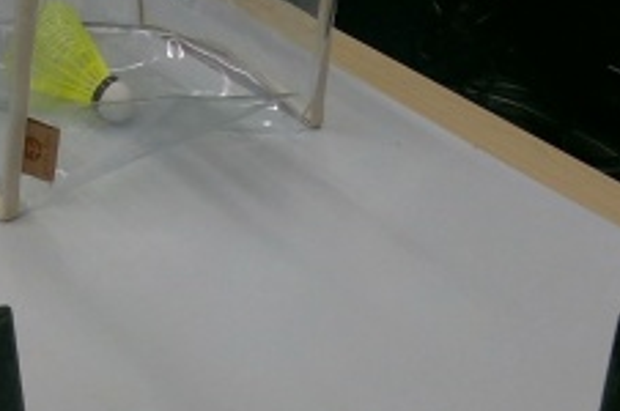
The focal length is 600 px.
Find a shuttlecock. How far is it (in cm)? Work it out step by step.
Position in the image: (72, 78)
Opposite edges: (40, 92), (99, 52)
Span in pixels = sqrt((99 - 40)^2 + (92 - 52)^2) = 71 px
Actual span ≈ 4.7 cm
Distance from the camera = focal length * actual span / span in pixels = 600 * 4.7 / 71 = 39.7 cm
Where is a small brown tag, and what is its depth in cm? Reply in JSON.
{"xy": [39, 149], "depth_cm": 31.0}
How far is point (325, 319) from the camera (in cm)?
30.3
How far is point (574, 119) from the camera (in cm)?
171.4
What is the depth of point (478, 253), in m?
0.35
